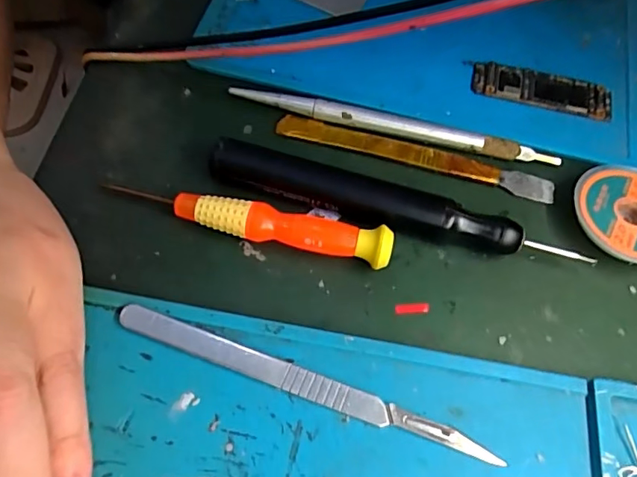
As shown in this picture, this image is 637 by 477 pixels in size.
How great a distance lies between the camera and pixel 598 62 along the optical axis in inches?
9.95

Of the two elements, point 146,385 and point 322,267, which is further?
point 322,267

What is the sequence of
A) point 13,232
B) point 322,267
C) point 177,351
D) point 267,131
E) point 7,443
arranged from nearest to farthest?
point 7,443 < point 13,232 < point 177,351 < point 322,267 < point 267,131

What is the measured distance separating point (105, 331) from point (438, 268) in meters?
0.12

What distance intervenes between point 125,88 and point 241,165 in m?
0.07

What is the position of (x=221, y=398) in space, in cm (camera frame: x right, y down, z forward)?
(-3.2, 5.3, 17.1)

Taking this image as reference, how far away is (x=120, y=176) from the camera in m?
0.21

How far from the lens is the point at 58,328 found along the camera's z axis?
157 millimetres

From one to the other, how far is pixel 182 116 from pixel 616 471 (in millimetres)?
213

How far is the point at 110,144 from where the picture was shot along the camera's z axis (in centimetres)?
22.0

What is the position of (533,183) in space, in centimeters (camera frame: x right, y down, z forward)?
(9.2, -2.4, 22.0)

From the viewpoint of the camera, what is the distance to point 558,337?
191mm

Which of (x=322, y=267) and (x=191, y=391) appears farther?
(x=322, y=267)

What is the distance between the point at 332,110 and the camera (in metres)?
0.22

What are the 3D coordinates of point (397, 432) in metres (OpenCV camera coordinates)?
(0.026, 0.064, 0.169)

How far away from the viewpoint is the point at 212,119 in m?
0.23

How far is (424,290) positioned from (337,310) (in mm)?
34

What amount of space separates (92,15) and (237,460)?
4.105 ft

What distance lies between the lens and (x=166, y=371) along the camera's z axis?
0.17 meters

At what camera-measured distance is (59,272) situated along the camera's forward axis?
0.16 m

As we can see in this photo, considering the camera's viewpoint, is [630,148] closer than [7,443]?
No

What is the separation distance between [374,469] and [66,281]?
11.6cm

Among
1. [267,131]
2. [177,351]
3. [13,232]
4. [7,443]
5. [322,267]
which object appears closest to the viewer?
[7,443]
